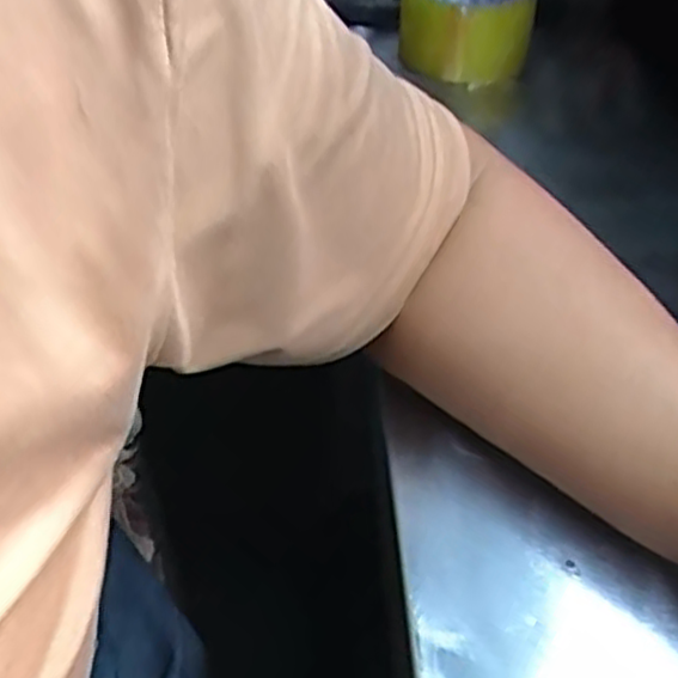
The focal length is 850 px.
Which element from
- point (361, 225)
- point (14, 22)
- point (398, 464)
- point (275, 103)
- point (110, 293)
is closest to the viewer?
point (14, 22)

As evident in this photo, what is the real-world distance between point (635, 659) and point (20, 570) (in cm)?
20.1

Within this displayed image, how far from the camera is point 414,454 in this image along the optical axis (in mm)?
354

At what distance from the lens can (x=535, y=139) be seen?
53.1 cm

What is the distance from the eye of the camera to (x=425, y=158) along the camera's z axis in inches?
12.38

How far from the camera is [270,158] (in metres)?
0.248

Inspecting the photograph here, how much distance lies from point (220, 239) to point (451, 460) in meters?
0.146

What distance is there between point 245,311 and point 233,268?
1.7 centimetres

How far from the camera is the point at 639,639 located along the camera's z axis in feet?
0.954

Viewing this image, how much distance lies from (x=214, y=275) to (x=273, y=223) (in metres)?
0.025

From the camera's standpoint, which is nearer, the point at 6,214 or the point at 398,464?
the point at 6,214

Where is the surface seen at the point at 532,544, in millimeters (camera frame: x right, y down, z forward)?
(73, 77, 318)

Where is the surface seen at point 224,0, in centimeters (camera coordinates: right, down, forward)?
(-2.9, -8.7, 21.6)

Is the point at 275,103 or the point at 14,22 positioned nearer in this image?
the point at 14,22

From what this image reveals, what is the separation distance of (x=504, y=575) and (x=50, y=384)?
0.602 feet

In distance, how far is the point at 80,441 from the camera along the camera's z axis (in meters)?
0.212

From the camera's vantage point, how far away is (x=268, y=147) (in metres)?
0.245

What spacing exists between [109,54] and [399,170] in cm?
13.5

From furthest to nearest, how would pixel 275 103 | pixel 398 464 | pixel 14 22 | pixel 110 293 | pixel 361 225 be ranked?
pixel 398 464, pixel 361 225, pixel 275 103, pixel 110 293, pixel 14 22

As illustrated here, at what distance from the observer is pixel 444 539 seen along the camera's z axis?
0.321m

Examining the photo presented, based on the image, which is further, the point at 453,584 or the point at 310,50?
the point at 453,584

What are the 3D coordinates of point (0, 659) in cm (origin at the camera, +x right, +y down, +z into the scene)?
(-8.0, 7.6, 20.2)

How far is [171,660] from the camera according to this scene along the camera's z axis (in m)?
0.389
